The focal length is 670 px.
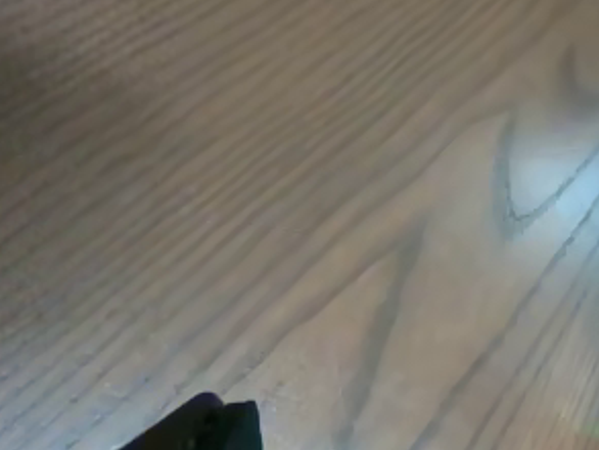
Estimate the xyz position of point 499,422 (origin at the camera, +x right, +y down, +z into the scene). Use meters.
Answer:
(0.083, 0.082, 0.268)

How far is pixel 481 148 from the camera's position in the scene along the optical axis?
0.285 m

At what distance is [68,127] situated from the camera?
7.51 inches

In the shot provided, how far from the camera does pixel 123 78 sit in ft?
0.657

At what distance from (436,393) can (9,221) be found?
0.154 m

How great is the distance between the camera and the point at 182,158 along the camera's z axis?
20.7 centimetres

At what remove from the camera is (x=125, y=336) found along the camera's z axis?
19.1cm

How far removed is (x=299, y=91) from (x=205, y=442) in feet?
0.524

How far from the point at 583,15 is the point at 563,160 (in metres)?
0.097

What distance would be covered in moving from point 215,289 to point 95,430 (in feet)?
0.158

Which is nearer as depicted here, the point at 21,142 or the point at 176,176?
the point at 21,142

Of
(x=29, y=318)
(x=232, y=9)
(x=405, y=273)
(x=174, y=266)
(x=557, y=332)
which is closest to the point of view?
(x=29, y=318)

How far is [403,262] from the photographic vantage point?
249 millimetres

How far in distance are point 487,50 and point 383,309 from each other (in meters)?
0.137

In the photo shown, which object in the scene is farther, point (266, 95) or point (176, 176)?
point (266, 95)

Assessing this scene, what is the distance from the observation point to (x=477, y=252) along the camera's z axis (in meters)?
0.273

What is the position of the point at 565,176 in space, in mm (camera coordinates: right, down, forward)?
(134, -24, 319)

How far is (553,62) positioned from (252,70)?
0.182m

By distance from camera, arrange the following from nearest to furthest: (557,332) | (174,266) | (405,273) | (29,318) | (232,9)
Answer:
1. (29,318)
2. (174,266)
3. (232,9)
4. (405,273)
5. (557,332)

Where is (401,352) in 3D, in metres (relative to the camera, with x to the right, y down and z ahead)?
(0.038, 0.047, 0.243)

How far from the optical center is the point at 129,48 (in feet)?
0.665

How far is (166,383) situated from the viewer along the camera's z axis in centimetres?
19.5

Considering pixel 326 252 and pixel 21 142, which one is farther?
pixel 326 252
